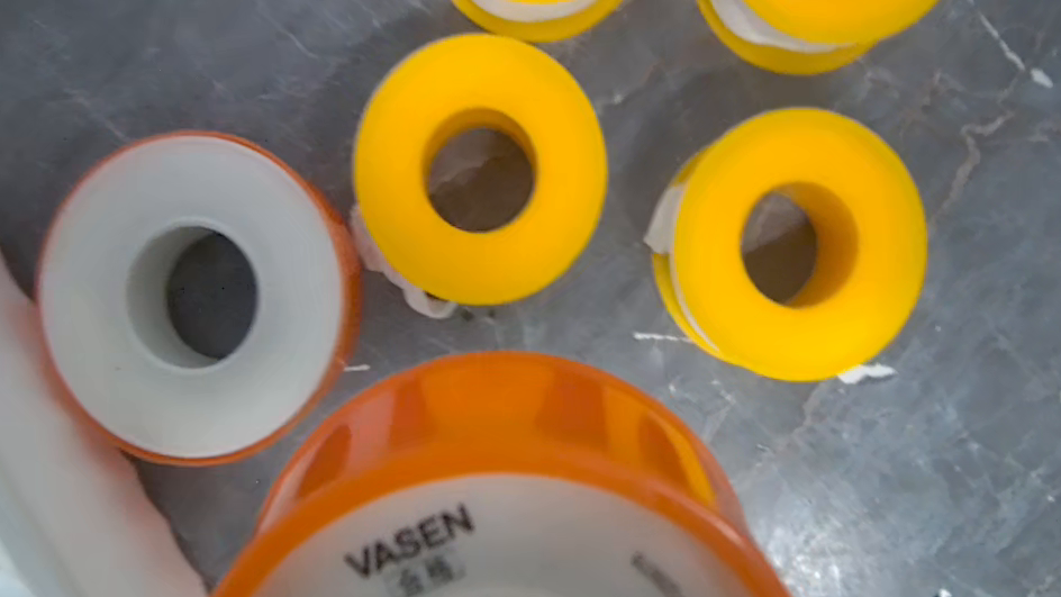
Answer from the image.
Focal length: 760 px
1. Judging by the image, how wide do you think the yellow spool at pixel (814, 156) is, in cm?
About 6.1 centimeters
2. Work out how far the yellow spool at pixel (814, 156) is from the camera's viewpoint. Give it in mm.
About 172 millimeters
